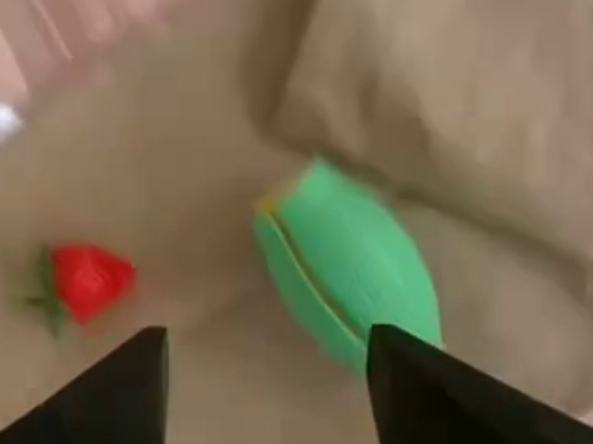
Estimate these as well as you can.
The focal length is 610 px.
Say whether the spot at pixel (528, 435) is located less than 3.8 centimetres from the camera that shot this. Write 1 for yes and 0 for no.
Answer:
0
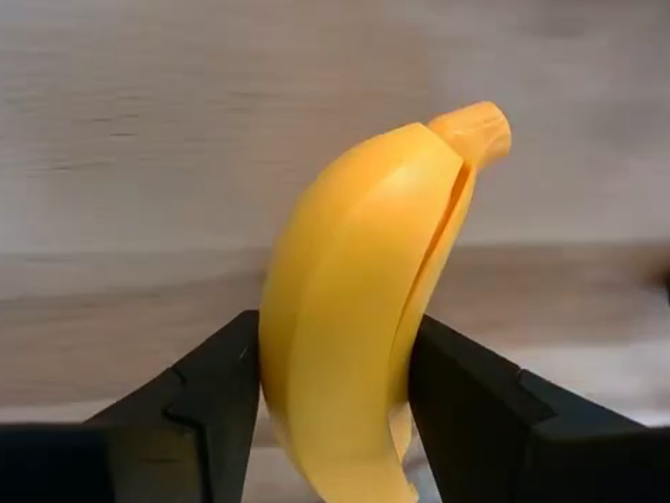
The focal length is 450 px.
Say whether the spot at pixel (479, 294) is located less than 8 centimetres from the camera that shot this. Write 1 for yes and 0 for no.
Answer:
0
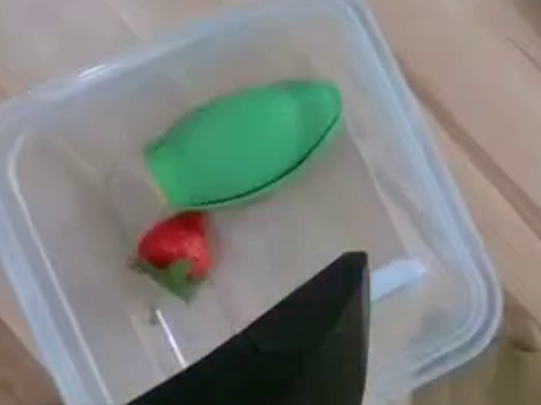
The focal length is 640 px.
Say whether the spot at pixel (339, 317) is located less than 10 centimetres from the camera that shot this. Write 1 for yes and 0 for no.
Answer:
1
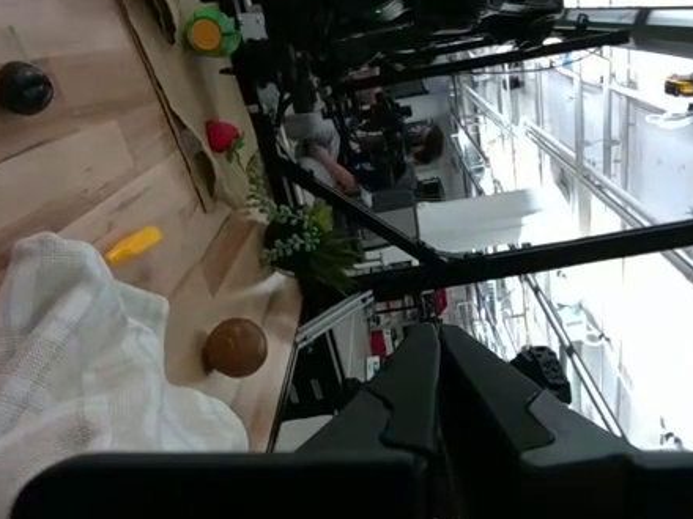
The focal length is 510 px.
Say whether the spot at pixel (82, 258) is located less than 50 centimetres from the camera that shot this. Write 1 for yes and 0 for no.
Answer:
1
